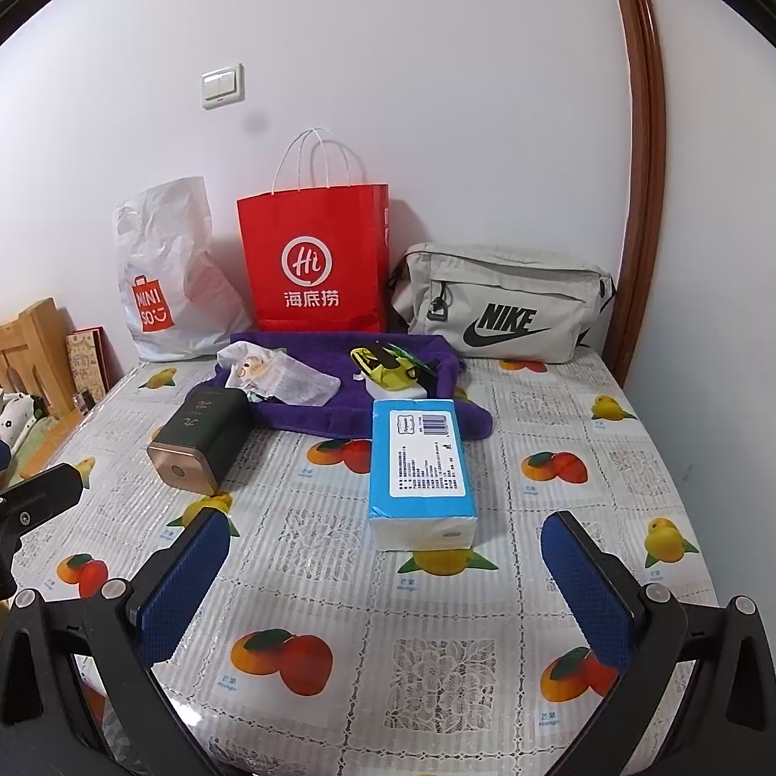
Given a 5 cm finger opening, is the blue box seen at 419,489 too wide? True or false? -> true
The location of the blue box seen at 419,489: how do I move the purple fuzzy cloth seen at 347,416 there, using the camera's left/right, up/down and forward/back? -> right 7.4 cm, down 5.8 cm, back 12.5 cm
